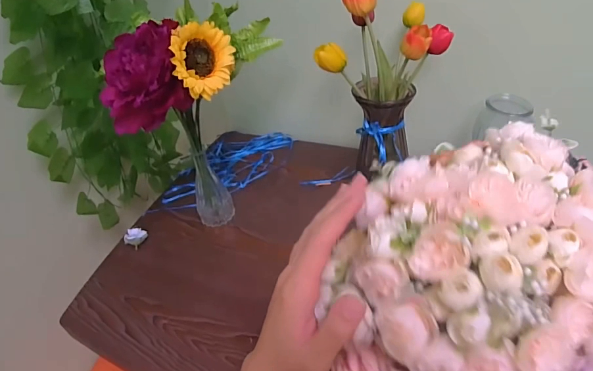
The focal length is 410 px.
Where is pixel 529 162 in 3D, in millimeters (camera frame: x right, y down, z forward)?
(143, -17, 222)

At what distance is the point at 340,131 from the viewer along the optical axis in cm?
91.0

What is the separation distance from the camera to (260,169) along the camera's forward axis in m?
0.830

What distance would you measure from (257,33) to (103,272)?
485 mm

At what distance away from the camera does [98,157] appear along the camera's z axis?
81.9 cm

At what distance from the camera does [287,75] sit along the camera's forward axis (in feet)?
3.142

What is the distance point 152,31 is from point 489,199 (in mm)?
453

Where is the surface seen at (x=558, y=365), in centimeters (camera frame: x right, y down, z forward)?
(13.6, 9.7, 16.7)

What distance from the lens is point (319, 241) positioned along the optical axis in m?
0.252

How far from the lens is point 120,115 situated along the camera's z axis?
0.487m

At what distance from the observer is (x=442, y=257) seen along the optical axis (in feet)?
0.698

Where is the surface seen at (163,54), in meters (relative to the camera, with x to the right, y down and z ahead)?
(-0.171, -0.160, 0.465)

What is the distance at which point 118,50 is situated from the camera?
48.9 centimetres

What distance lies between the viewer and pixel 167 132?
90.2 centimetres
